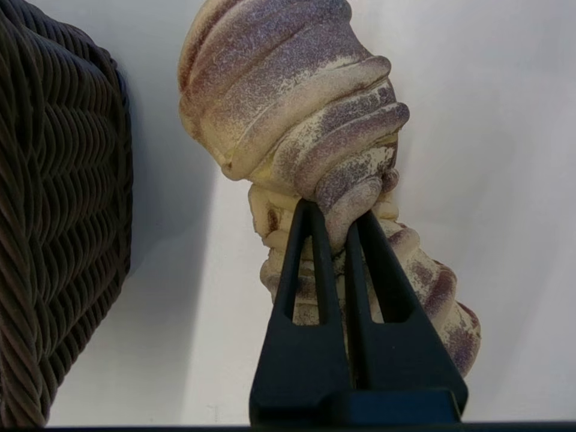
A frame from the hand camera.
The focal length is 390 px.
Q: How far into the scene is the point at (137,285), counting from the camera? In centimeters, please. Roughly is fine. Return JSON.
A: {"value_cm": 23}
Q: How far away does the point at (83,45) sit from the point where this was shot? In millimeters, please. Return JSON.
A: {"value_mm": 174}
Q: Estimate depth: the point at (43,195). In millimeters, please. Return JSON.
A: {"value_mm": 133}
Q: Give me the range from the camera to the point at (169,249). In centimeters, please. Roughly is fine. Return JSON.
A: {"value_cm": 22}
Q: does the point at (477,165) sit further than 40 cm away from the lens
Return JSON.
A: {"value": false}
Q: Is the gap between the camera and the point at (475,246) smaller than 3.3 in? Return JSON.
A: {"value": false}
